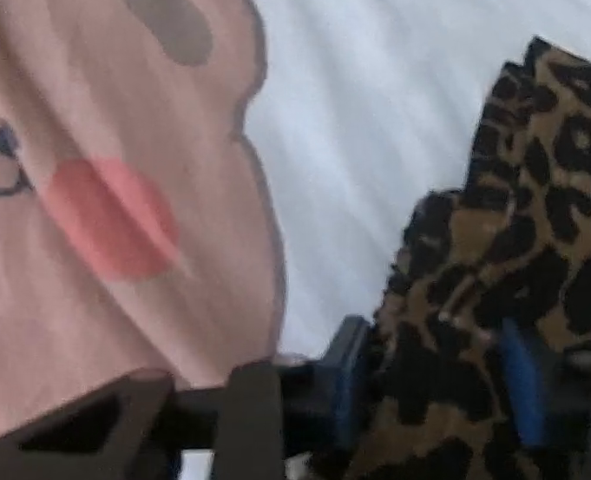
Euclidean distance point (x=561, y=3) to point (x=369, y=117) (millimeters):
127
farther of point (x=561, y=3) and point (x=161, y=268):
point (x=561, y=3)
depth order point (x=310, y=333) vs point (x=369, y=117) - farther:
point (x=369, y=117)
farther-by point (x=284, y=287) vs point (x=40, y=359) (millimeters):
24
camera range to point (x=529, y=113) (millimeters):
209
